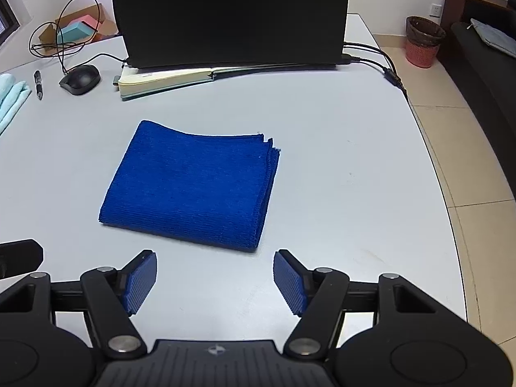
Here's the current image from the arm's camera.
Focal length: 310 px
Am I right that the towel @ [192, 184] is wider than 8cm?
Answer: Yes.
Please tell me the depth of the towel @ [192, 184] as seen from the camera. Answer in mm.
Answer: I'd estimate 316mm.
